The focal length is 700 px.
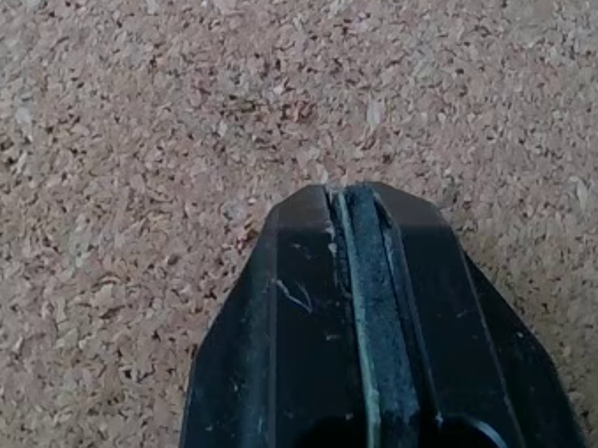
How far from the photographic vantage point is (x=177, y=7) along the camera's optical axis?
4.59 inches

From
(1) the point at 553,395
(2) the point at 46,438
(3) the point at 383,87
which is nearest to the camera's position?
(1) the point at 553,395

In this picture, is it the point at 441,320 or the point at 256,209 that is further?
the point at 256,209

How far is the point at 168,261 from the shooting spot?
0.103 m

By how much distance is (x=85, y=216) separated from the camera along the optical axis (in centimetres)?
10.4

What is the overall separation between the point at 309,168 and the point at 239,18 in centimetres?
3.0

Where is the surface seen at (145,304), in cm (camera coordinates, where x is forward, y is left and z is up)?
(10.0, 2.2, -1.1)

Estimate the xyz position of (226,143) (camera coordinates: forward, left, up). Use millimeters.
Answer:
(110, 11, 13)

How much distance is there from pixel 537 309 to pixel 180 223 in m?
0.055

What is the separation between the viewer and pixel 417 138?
113mm

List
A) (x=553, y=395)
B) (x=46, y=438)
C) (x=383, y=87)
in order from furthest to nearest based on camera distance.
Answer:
(x=383, y=87) > (x=46, y=438) > (x=553, y=395)

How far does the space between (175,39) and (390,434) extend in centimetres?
7.7

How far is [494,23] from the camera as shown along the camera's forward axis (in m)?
0.122

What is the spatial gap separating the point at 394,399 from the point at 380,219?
0.030m

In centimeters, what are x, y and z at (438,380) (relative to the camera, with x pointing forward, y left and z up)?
(6.3, -1.2, -1.4)

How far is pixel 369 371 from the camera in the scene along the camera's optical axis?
0.214ft

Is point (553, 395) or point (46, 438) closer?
point (553, 395)

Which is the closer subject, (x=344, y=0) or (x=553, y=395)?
(x=553, y=395)

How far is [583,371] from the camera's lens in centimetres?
10.4

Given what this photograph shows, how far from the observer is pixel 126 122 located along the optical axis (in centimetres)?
10.9

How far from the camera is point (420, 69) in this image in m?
0.117

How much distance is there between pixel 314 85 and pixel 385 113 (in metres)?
0.013
